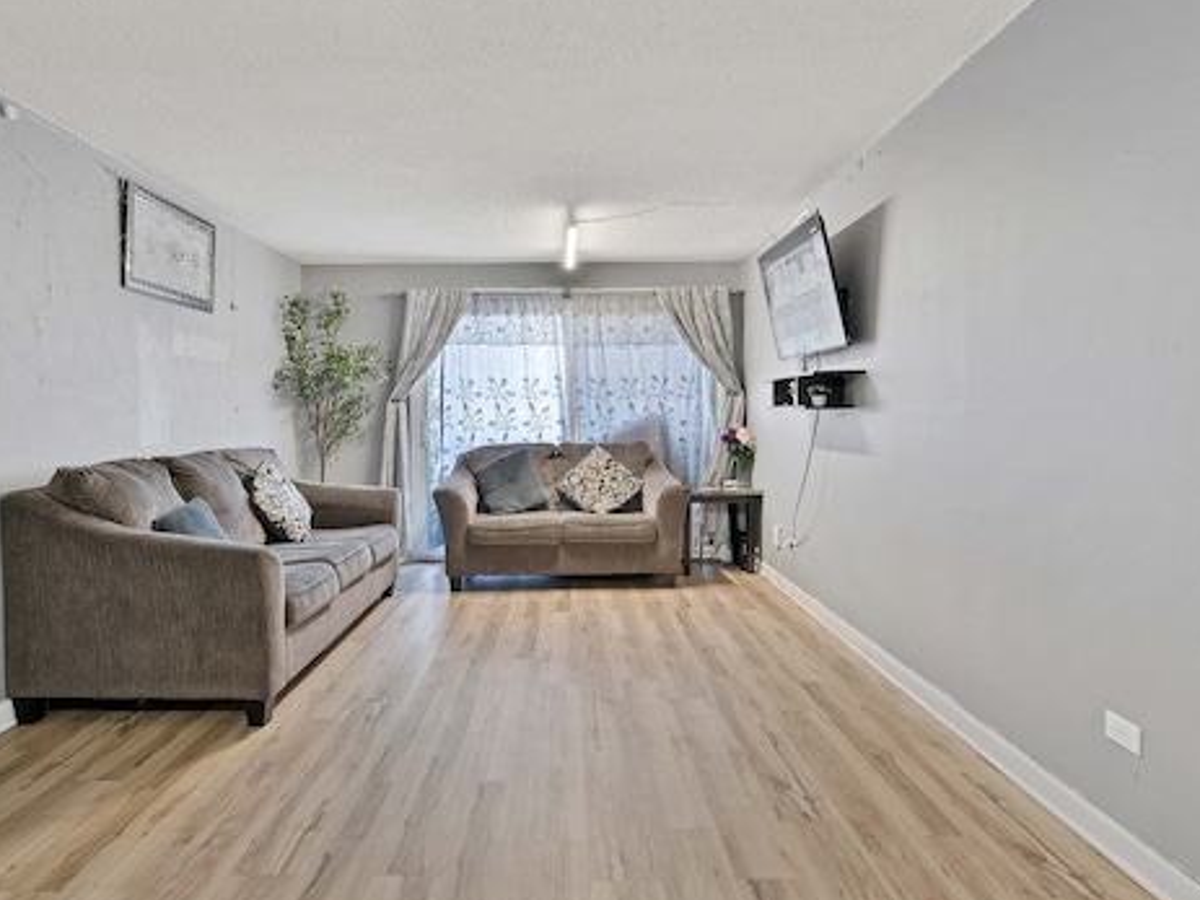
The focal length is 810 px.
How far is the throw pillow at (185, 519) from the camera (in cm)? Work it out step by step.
Edges: (151, 525), (227, 535)
Real size ≈ 32.5 cm
Apparent size = √((227 − 151)² + (535 − 525)²) = 77 px
Depth = focal length × real size / apparent size = 810 × 32.5 / 77 = 341.9 cm
